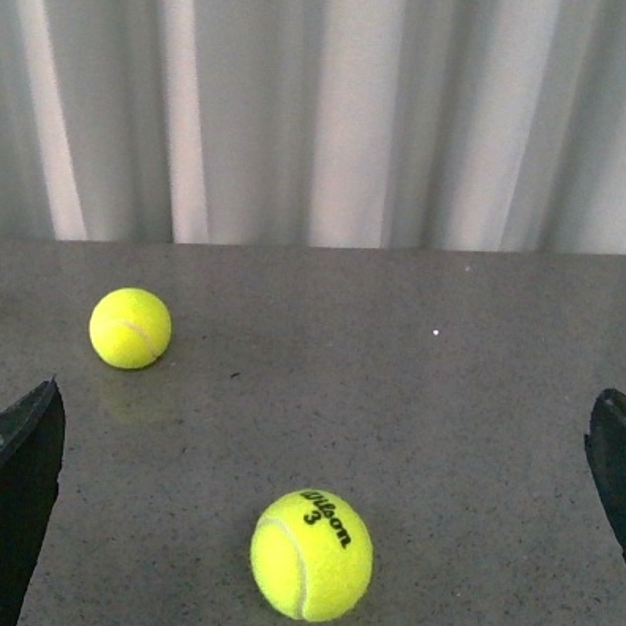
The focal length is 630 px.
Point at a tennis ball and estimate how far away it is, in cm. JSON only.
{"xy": [312, 547], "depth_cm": 32.5}
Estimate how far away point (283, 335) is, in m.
0.578
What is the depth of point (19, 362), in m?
0.537
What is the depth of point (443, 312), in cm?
61.8
